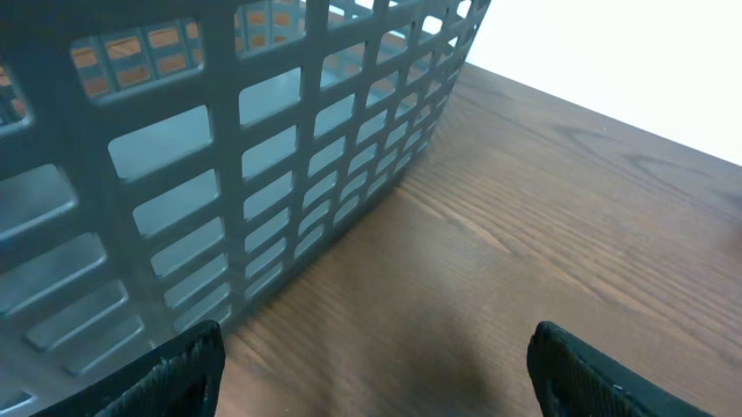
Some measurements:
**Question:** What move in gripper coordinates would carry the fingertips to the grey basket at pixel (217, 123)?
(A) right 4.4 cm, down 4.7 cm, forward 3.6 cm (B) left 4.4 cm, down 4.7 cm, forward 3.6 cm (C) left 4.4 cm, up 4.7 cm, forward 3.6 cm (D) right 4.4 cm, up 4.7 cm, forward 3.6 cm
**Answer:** (C) left 4.4 cm, up 4.7 cm, forward 3.6 cm

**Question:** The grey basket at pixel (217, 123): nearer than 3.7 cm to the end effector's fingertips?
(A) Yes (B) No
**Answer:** (B) No

